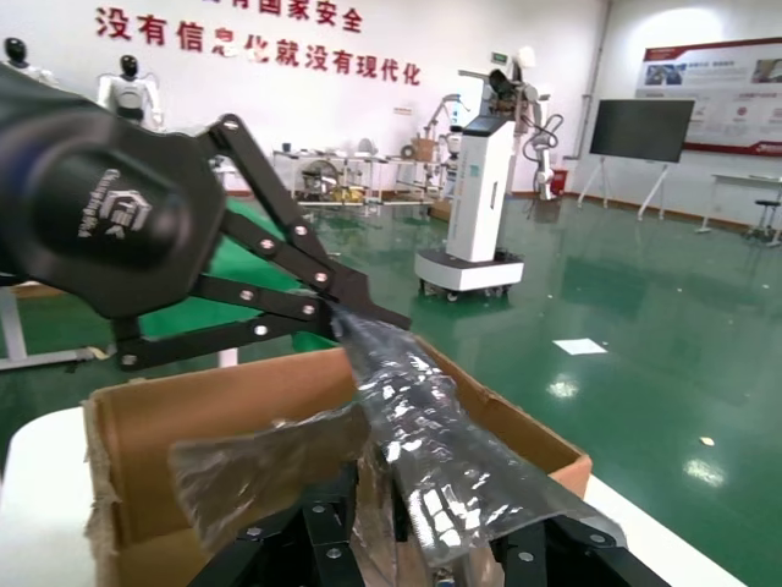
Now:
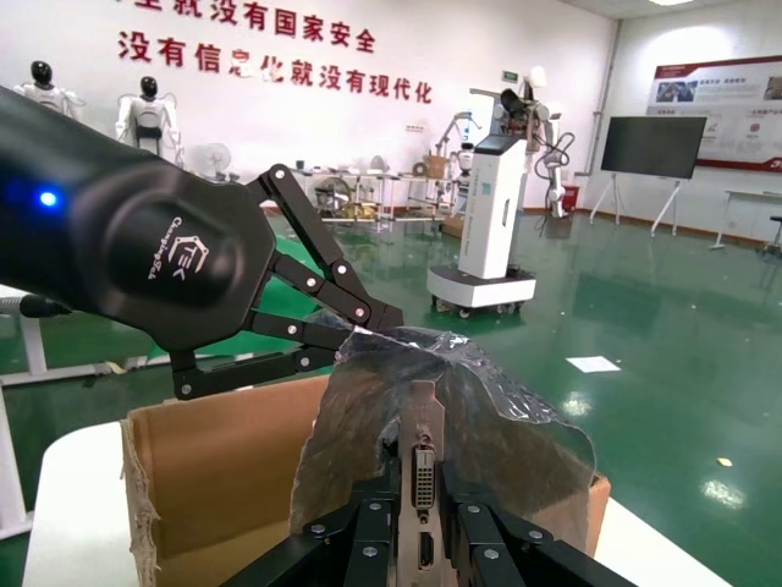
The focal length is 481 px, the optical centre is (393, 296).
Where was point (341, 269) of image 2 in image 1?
[300, 230]
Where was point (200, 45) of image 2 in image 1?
[182, 23]
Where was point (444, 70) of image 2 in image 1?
[432, 51]
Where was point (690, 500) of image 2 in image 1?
[673, 479]
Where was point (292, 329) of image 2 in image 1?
[247, 295]
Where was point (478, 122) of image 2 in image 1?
[467, 105]
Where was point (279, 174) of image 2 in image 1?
[230, 125]
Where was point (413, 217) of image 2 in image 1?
[401, 200]
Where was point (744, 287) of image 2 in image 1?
[729, 271]
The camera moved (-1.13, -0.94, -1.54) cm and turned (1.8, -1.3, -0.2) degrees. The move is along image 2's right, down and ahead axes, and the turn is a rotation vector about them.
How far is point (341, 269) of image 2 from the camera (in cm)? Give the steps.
In image 1: (300, 230)
Lens distortion: small
With the camera's turn undone = (300, 230) rotated by (-1.8, 1.3, 0.2) degrees = (312, 245)
Parallax in x = 312 - 341 = -29 px
Pixels from centre = 312 - 393 = -81 px
Depth = (focal length * move right - pixels from centre * move ahead) / parallax = (481 * (-1.13) - (-81) * (-1.54)) / (-29) = (-543.53 - 124.74) / (-29) = -668.27 / (-29) = 23.0 cm
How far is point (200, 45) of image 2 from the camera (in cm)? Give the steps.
In image 1: (182, 23)
Lens distortion: small
With the camera's turn undone = (182, 23) rotated by (-1.8, 1.3, 0.2) degrees = (199, 44)
Parallax in x = 199 - 200 = -1 px, too small to triangulate
Depth by eye ~ 500.2 cm
